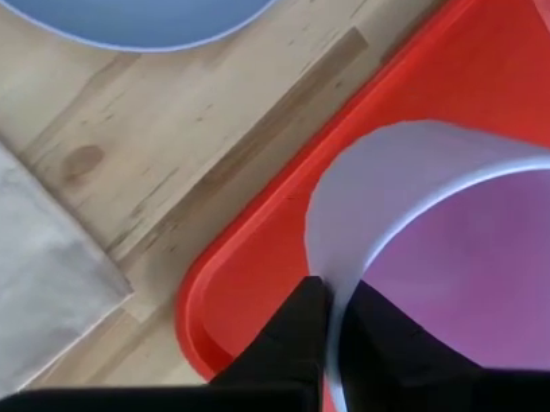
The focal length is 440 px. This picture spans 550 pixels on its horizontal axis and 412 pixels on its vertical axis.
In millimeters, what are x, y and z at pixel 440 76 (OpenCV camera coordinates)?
(143, -112, 375)

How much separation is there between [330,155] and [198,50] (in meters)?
0.128

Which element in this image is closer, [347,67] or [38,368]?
[38,368]

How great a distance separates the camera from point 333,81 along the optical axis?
0.349 m

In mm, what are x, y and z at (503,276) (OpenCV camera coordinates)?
(80, 25, 150)

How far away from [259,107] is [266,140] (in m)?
0.026

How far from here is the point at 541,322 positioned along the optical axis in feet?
0.441

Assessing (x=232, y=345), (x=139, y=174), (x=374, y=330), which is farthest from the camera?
(x=232, y=345)

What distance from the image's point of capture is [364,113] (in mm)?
356

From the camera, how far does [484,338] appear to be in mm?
144

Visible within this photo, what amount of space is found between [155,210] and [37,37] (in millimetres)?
134

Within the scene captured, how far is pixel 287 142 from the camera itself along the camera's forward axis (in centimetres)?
34.2

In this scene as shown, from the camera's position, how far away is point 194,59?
315mm

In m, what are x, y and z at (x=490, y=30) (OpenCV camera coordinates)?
(0.192, -0.157, 0.385)

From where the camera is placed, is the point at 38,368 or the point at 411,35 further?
the point at 411,35

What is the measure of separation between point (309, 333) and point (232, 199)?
265 mm

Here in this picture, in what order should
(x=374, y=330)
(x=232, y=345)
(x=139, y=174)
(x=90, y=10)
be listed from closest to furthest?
(x=374, y=330) → (x=90, y=10) → (x=139, y=174) → (x=232, y=345)

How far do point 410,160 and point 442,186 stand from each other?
0.083ft

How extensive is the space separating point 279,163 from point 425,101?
0.142 meters

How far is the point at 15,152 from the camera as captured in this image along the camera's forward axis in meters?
0.286

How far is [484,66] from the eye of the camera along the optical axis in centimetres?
38.8

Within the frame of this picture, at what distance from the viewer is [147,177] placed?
0.313 meters
